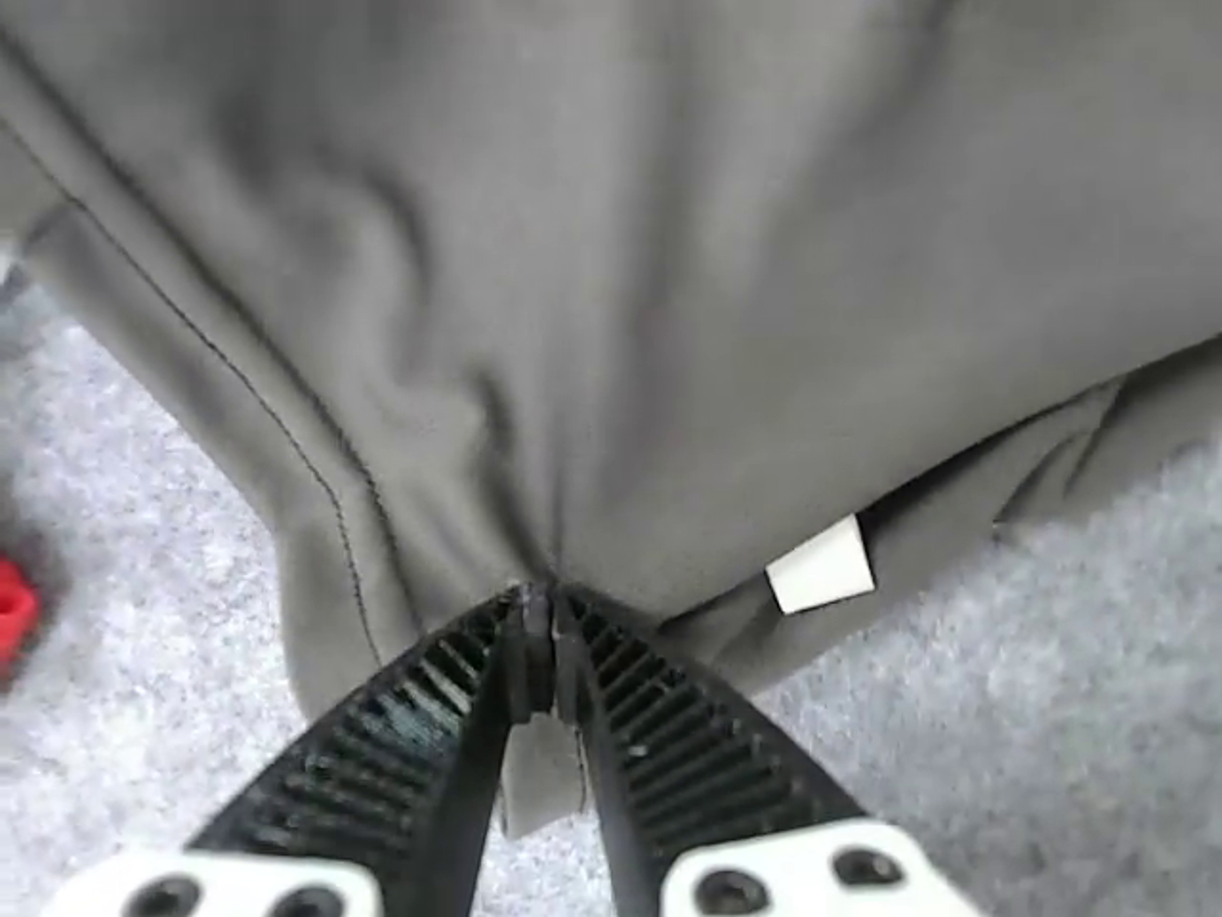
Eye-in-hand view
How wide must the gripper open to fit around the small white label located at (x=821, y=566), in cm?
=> 1.1cm
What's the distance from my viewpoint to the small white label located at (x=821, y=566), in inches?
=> 5.2in
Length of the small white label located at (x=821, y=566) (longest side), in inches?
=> 0.6in
